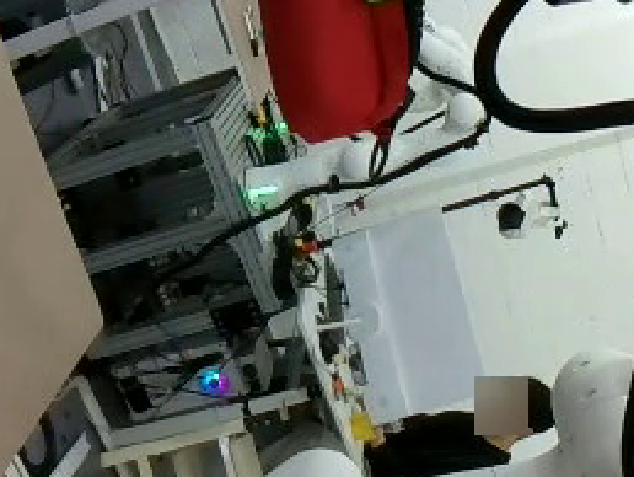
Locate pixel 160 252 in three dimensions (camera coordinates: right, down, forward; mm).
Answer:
(-471, 39, 2667)

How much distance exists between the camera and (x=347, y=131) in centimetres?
59.8

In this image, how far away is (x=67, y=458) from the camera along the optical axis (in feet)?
8.540

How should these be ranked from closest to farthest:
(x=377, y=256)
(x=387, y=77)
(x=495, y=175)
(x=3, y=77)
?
(x=387, y=77), (x=3, y=77), (x=377, y=256), (x=495, y=175)

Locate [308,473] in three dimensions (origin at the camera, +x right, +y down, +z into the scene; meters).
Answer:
(-0.010, 0.239, 0.891)

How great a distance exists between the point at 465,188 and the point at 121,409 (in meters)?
1.975

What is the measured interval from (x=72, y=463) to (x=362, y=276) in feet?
4.266

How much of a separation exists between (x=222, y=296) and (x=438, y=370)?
1.065 m

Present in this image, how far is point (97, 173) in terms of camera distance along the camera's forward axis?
2.587 metres

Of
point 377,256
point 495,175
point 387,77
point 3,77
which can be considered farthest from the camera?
point 495,175

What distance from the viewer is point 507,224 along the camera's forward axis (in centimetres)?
413.9

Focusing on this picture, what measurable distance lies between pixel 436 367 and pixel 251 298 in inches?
39.64

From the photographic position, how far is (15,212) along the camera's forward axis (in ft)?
2.956

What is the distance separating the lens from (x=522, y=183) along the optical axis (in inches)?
157.80

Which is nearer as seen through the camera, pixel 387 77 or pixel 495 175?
pixel 387 77

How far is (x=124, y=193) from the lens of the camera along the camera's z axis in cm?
278.6

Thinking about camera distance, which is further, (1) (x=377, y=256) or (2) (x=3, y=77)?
(1) (x=377, y=256)

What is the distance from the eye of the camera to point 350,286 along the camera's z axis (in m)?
3.375

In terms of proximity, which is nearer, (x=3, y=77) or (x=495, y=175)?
(x=3, y=77)

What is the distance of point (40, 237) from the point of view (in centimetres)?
94.6

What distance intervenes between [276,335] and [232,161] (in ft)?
1.988

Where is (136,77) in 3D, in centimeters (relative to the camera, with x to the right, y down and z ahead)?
(-77.8, -69.0, 375.2)

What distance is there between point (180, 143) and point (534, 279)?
229.4cm
